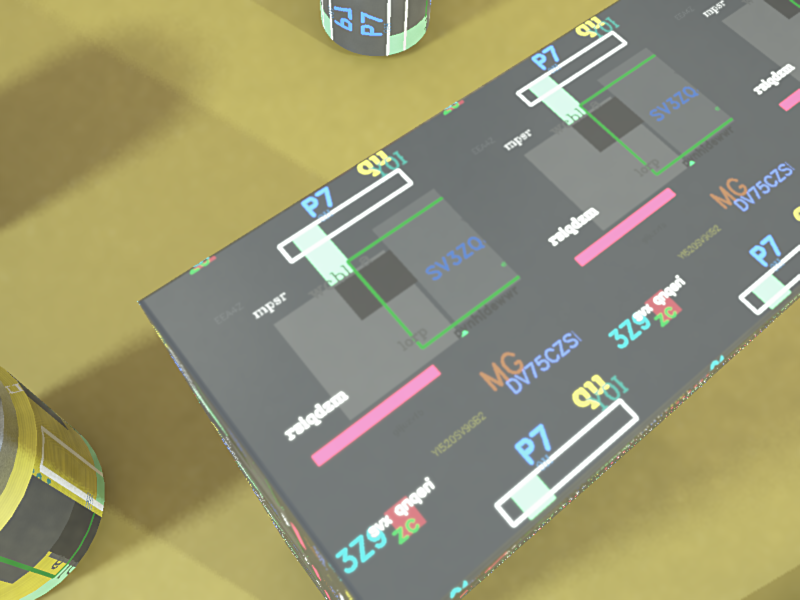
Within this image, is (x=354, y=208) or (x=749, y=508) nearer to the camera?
(x=354, y=208)

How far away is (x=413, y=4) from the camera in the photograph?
0.41 metres

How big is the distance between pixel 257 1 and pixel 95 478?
0.29m

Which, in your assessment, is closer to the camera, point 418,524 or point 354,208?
point 418,524

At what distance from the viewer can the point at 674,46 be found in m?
0.14

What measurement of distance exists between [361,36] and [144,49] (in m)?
0.12

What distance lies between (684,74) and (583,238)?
0.04 m

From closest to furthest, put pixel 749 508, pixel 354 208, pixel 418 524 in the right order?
pixel 418 524 < pixel 354 208 < pixel 749 508

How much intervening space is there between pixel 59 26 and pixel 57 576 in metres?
0.31

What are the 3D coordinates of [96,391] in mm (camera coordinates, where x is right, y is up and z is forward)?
(-136, -41, 348)

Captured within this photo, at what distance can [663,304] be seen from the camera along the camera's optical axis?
119 millimetres

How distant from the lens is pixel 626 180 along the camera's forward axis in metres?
0.13

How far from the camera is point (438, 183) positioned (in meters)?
0.13

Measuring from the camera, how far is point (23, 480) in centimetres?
25.1

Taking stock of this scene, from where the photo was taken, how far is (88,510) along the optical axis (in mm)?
304

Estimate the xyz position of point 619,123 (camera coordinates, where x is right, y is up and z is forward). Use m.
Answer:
(0.038, 0.031, 0.135)

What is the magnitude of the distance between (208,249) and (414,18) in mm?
168

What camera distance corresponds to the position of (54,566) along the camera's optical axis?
29.3 centimetres

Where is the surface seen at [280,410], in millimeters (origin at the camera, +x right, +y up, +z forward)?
(-17, -16, 110)

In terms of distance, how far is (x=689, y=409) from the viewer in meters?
0.35

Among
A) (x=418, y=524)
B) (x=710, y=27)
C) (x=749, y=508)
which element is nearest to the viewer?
(x=418, y=524)

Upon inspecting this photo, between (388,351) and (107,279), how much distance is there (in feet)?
0.97
